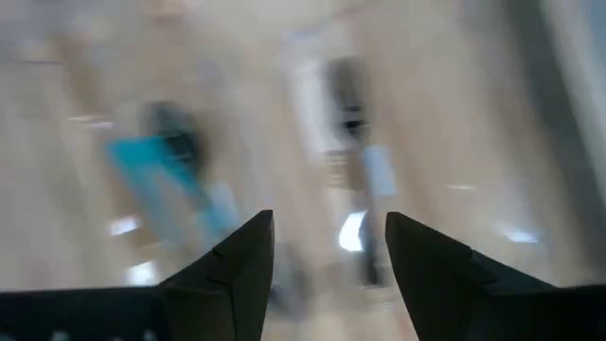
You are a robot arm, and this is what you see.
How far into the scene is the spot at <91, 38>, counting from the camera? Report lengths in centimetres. 26.8
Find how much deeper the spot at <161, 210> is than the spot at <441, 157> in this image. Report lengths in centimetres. 5.0
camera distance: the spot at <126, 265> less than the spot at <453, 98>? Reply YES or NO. NO.
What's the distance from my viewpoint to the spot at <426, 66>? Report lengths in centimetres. 21.8
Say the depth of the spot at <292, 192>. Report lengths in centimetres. 24.8
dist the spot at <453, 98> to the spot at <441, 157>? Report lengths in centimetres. 4.2
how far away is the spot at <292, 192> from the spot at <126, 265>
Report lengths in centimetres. 17.9
